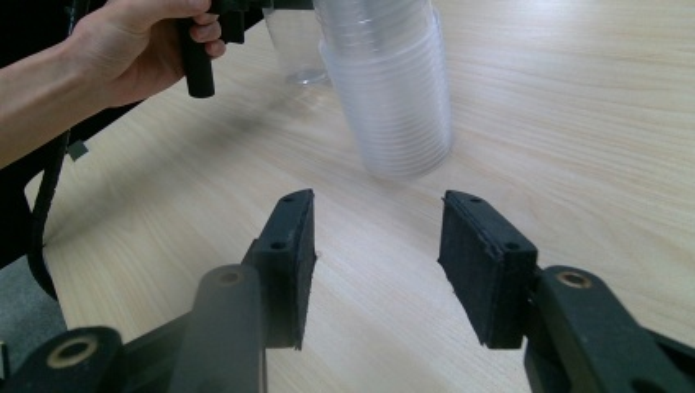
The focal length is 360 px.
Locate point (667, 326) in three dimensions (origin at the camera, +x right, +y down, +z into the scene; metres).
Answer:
(0.135, 0.055, 0.149)

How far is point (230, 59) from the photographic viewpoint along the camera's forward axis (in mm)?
492

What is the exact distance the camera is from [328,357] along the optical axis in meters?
0.183

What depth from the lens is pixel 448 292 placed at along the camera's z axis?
0.187 metres

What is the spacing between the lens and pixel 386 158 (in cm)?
23.9

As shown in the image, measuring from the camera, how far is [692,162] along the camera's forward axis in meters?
0.193

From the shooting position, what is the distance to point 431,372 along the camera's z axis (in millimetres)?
165

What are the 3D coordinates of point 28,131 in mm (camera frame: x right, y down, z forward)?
(-237, -48, 263)

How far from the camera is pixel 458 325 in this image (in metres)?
0.175

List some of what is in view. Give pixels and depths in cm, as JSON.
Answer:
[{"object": "lone cup", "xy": [295, 45], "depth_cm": 33.5}]

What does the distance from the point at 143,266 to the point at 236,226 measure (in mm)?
80

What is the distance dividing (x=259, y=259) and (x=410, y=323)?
5.14 inches

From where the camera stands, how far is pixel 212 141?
1.188 ft

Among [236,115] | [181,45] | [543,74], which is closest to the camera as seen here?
[543,74]

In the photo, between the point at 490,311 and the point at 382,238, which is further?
the point at 382,238

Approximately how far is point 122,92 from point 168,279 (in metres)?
0.155

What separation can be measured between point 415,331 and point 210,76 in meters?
0.279

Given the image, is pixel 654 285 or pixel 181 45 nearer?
pixel 654 285
